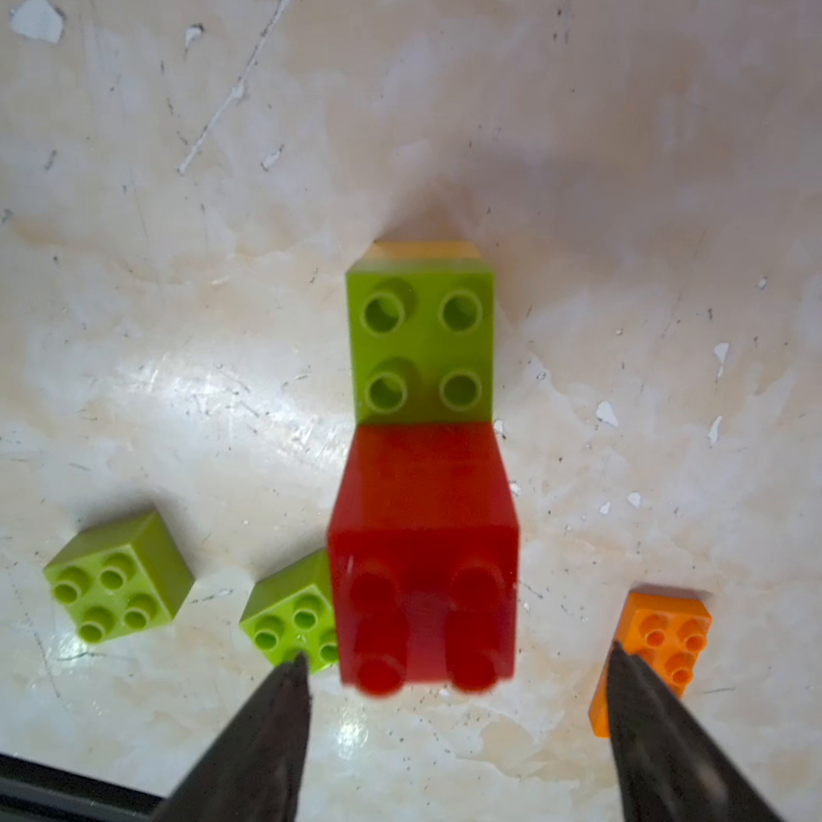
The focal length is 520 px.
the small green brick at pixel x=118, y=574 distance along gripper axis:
0.07m
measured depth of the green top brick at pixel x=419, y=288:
0.11m
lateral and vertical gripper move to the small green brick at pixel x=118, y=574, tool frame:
Left 0.11m and down 0.04m
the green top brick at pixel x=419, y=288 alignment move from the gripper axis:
Left 0.01m and up 0.06m
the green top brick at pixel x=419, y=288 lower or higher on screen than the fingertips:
Higher
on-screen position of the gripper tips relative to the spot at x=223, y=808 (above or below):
Above
